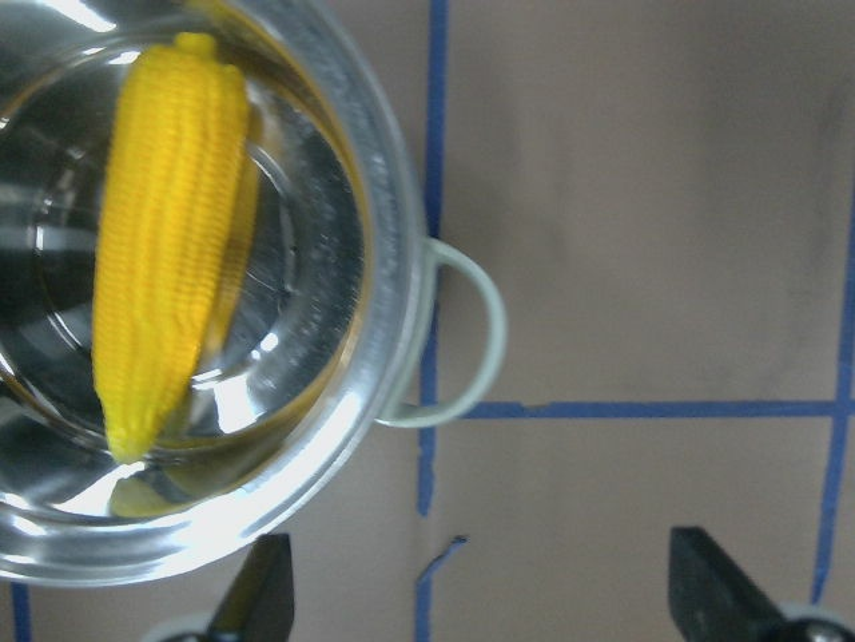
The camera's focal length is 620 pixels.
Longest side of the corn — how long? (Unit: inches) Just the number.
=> 6.9
